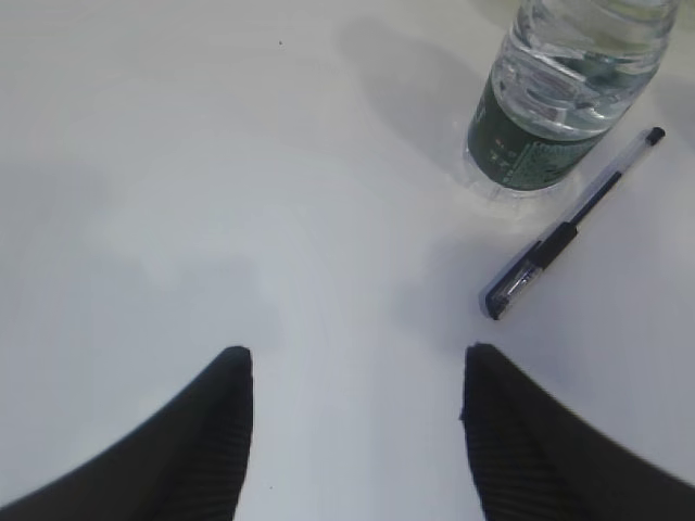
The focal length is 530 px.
[request] Find: distance between gripper tips and the bottle at (576,62). (Unit: centimeters) Roughly is fine. Reply in plain English.
[reply] That's about 14 centimeters.
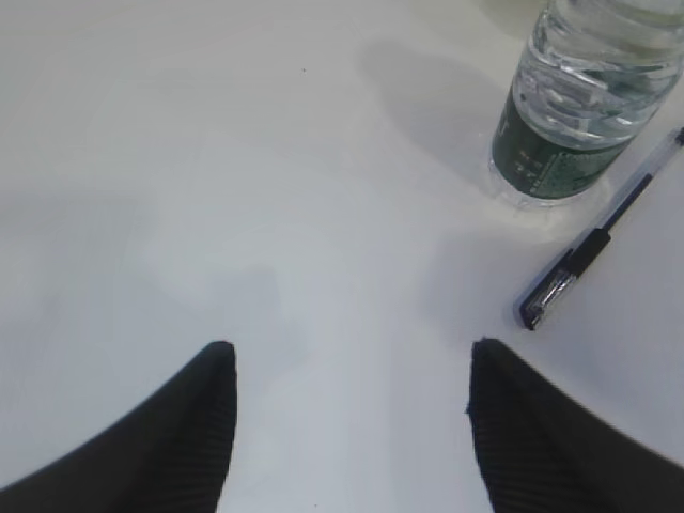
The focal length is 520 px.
[request] Find: distance between gripper tips and the black pen at (575,261). (Unit: centimeters) Roughly is fine. Reply in plain English.
[reply] That's about 21 centimeters.
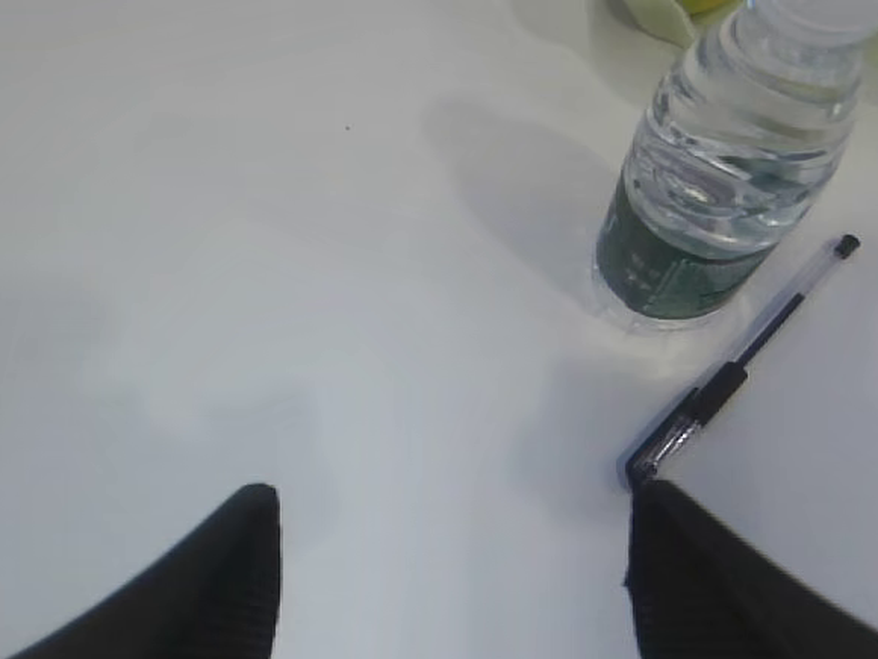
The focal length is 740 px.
[request] Find: distance between gripper tips and the bottle at (745,128). (Unit: centimeters) Roughly is fine. Reply in plain English.
[reply] That's about 14 centimeters.
